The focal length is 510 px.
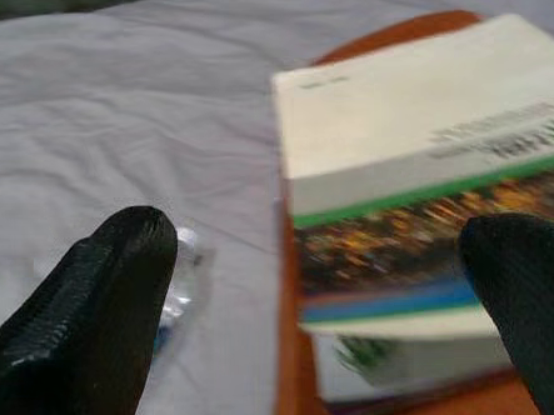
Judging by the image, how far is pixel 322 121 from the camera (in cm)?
35.0

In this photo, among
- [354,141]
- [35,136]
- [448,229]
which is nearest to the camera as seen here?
[448,229]

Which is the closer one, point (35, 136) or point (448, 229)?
point (448, 229)

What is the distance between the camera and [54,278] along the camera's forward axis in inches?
2.84

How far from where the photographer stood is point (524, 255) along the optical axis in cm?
8.1

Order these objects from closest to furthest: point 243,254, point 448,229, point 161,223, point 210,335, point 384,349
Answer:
point 161,223 → point 384,349 → point 448,229 → point 210,335 → point 243,254

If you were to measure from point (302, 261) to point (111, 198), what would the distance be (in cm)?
36.0

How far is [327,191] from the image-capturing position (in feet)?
0.949

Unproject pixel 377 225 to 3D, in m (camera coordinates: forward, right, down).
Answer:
(0.258, 0.051, 0.009)

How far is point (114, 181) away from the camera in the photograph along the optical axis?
22.71 inches

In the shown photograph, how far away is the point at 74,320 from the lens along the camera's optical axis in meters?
0.065

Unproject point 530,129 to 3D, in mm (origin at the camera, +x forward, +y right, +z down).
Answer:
(283, 145, -45)

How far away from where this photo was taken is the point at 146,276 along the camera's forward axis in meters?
0.088

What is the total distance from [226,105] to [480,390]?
20.32 inches

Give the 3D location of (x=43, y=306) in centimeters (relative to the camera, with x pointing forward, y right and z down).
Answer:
(6.6, -3.0, 1.3)

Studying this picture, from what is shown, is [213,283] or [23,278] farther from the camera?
[23,278]

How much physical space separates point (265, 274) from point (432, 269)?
8.49 inches

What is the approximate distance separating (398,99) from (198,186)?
0.261m

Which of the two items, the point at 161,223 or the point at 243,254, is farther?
the point at 243,254

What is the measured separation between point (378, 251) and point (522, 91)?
15.8 centimetres

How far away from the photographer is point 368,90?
36.6cm

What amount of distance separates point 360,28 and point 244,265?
447 millimetres

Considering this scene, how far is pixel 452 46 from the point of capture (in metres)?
0.383
